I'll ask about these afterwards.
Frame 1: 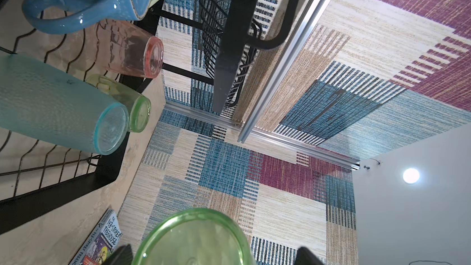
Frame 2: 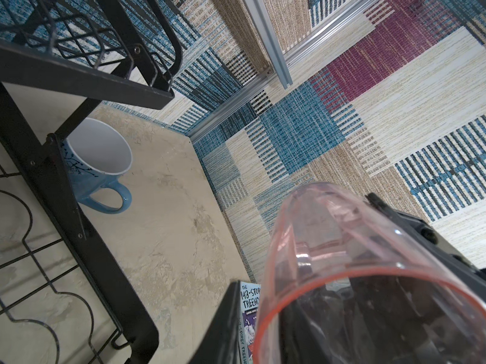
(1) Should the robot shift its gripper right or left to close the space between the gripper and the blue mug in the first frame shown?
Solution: left
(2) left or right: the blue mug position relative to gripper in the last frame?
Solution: left
